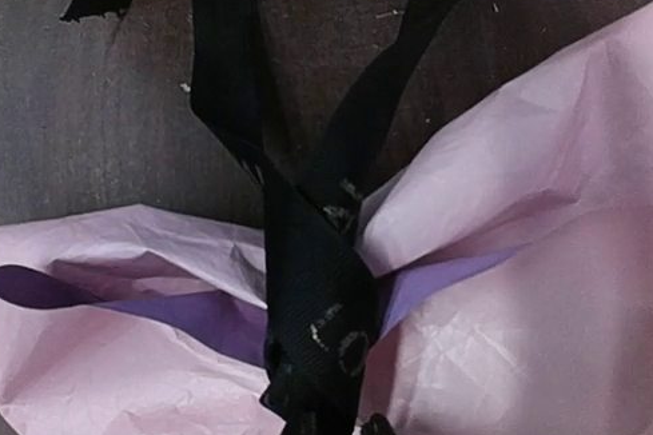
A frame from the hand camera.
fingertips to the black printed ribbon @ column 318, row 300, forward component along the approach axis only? Estimated 10 millimeters.
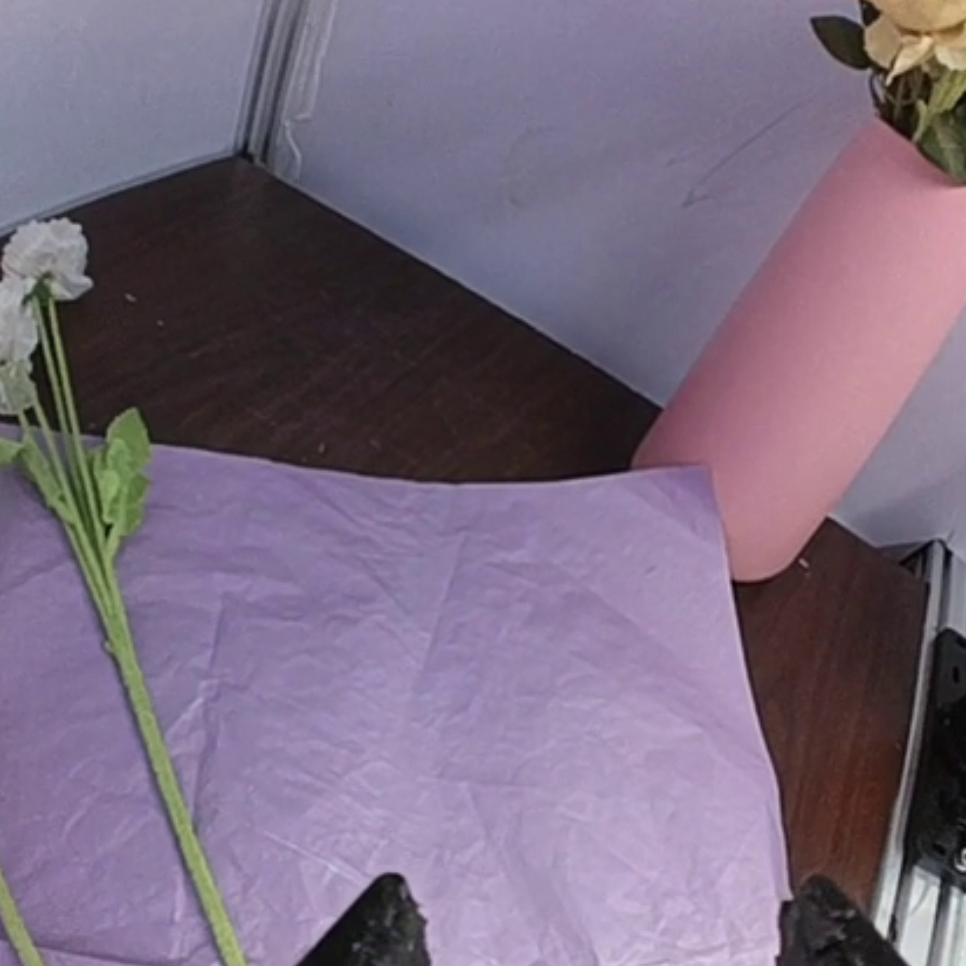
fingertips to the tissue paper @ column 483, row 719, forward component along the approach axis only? Estimated 212 millimeters.
